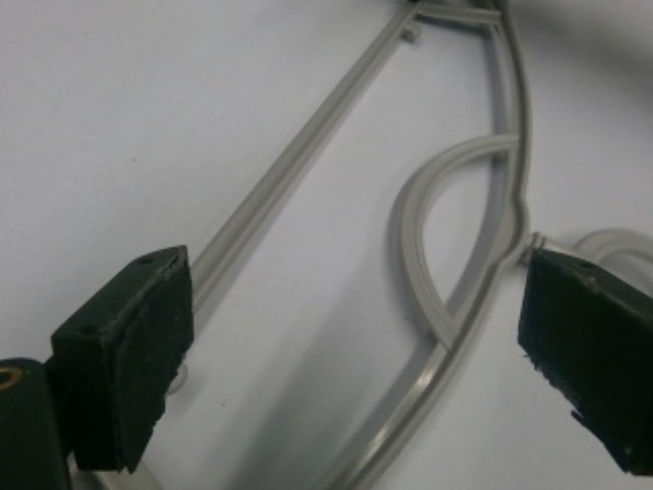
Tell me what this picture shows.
A thin grey frame made of straight and curved strips lies on a pale surface, with two dark, rough-edged gripper fingers in the foreground.

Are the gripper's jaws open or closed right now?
The gripper is open, with a wide gap between its jaws.

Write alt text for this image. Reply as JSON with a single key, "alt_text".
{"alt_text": "Two dark gripper fingers above a thin grey frame with straight and curved bars on a pale surface"}

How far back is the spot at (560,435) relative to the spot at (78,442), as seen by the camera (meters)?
0.088

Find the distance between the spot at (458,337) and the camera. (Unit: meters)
0.167

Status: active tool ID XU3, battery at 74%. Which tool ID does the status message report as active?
Tool ID XU3

